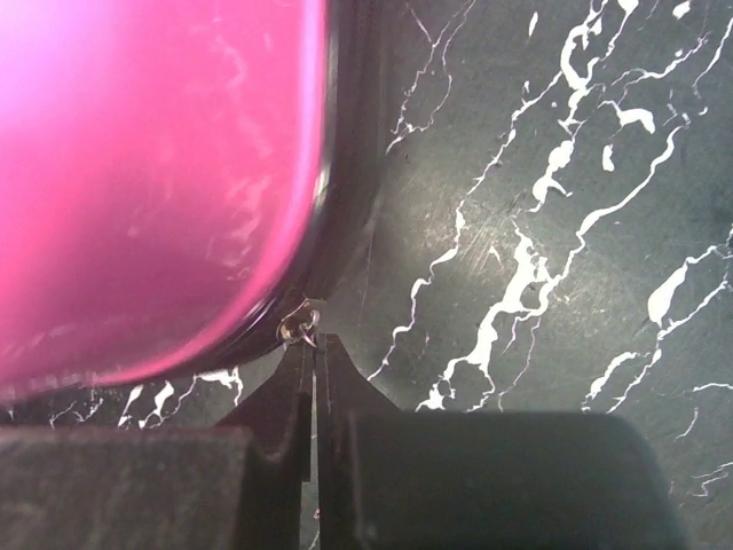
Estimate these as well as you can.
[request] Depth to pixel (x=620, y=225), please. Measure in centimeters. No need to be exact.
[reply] 23 centimeters
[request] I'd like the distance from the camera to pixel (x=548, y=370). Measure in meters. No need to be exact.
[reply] 0.23 meters
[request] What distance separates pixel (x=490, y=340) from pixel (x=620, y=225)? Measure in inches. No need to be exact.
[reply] 3 inches
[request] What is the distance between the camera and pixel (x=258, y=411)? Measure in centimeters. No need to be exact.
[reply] 8 centimeters
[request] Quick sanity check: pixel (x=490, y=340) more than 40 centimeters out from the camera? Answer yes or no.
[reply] no
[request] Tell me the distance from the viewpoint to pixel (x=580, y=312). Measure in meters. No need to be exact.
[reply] 0.23 meters
